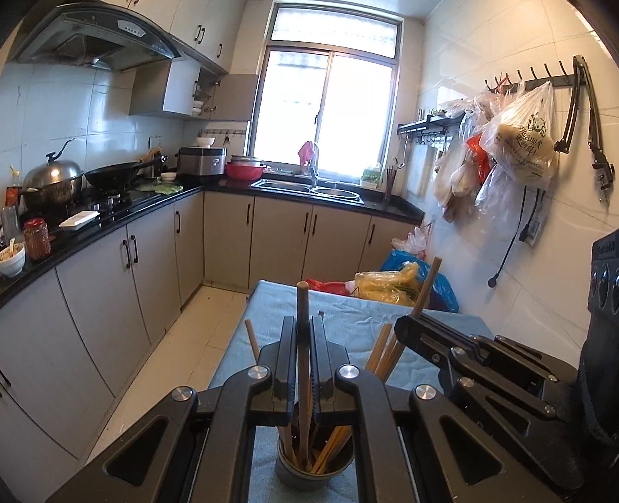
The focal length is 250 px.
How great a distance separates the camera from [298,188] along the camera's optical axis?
169.9cm

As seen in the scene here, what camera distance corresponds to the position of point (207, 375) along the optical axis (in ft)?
3.443

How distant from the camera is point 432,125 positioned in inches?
48.53

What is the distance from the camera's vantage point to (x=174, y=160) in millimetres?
1800

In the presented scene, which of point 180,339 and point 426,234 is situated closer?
point 180,339

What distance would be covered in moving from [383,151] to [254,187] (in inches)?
44.57

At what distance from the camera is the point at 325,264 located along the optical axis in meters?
1.642

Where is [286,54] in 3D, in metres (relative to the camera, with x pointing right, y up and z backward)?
(-0.192, 1.751, -1.660)

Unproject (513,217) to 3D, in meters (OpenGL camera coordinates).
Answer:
(0.692, 0.121, -0.618)

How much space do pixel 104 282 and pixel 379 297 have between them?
3.519ft

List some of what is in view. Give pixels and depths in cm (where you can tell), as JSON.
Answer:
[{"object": "table", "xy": [357, 323], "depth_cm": 54.9}, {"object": "dark round utensil cup", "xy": [315, 477]}, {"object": "black counter", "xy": [104, 228], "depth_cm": 65.8}]

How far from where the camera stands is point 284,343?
0.096 m

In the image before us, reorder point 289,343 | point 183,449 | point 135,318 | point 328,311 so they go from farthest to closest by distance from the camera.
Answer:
point 135,318
point 328,311
point 289,343
point 183,449

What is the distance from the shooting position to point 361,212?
58.64 inches

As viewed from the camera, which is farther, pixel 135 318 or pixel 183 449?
pixel 135 318

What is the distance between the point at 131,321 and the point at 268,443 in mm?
986

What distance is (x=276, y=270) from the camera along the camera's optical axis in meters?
1.686

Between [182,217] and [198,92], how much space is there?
3.746ft
